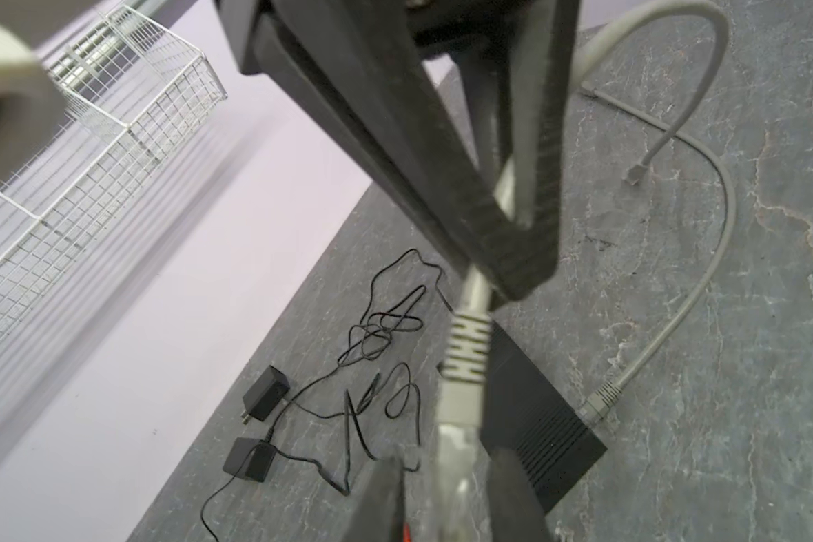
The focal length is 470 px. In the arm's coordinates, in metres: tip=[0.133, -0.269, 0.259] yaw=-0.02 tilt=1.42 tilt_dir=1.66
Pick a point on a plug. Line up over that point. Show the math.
Plug: pixel (459, 404)
Where the gripper would land: (431, 487)
Gap right in the picture ≈ 0.012 m
Gap up in the picture ≈ 0.009 m
Picture right, in the arm's axes = (cos(yaw), sin(yaw)) = (cos(-0.02), sin(-0.02)) = (1.000, -0.020)
Picture up, in the arm's axes = (-sin(yaw), cos(yaw)) = (0.020, 1.000)
Move = gap right · picture right + gap up · picture up = 0.012 · (1.000, -0.020) + 0.009 · (0.020, 1.000) = (0.012, 0.009) m
New position = tip + move = (0.133, -0.269) + (0.012, 0.009) = (0.145, -0.260) m
Length of the move = √(0.012² + 0.009²) = 0.015 m
Already lined up (within 0.02 m)? 0.015 < 0.02, so yes
